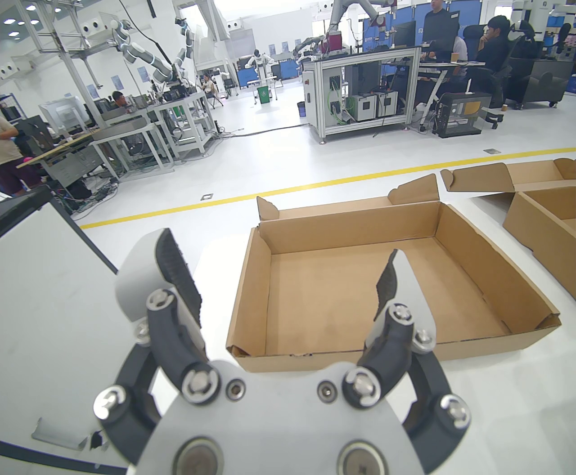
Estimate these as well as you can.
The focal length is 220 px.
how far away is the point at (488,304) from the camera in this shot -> 256 millimetres.
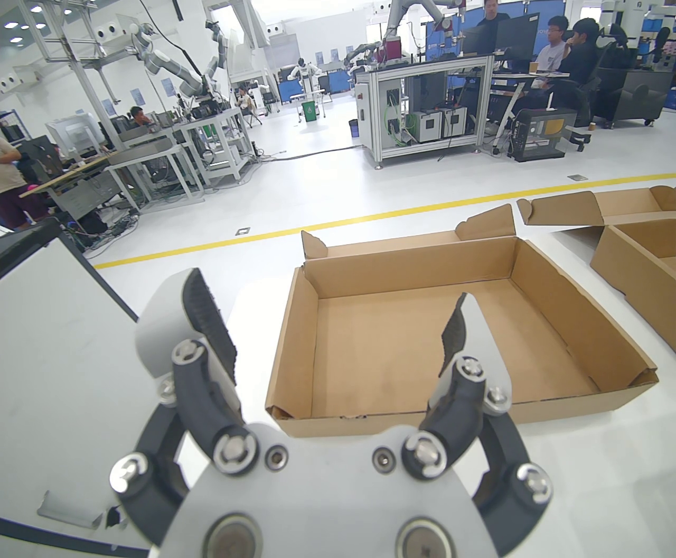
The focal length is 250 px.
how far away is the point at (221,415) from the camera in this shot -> 66 millimetres.
